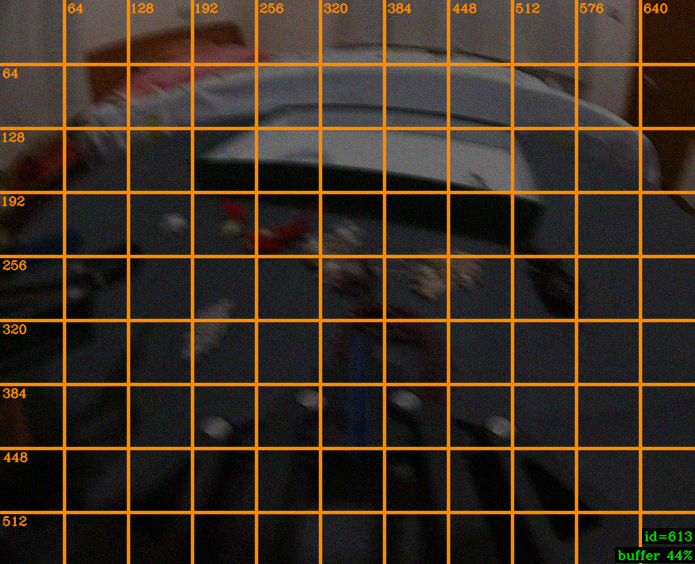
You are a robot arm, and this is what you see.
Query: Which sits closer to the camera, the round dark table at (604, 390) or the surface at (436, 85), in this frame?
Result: round dark table at (604, 390)
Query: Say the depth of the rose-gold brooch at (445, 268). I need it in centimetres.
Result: 17.5
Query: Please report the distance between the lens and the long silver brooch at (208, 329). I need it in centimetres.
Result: 14.9
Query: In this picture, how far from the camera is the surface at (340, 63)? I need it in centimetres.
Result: 78.1
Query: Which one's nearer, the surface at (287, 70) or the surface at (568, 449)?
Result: surface at (568, 449)
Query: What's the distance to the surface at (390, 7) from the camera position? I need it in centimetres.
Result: 123.1
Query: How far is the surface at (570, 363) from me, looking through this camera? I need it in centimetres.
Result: 12.4
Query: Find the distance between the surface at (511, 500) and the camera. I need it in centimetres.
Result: 4.4
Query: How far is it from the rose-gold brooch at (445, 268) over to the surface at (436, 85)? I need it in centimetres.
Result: 49.9
